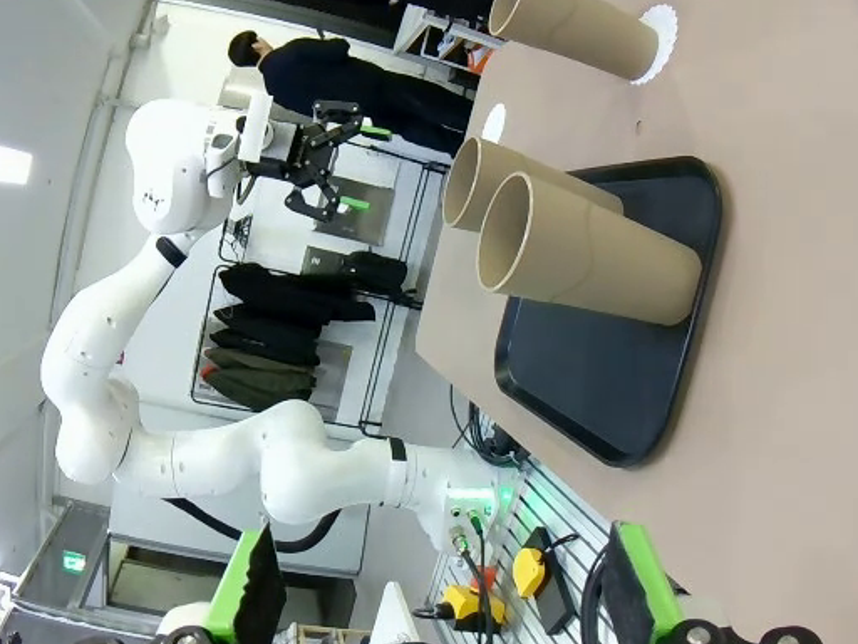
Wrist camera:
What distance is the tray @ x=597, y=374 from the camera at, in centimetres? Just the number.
55.2

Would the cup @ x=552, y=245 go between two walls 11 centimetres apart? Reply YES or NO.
YES

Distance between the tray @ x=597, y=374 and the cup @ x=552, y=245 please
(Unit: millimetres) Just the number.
207

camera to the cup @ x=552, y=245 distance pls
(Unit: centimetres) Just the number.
38.1

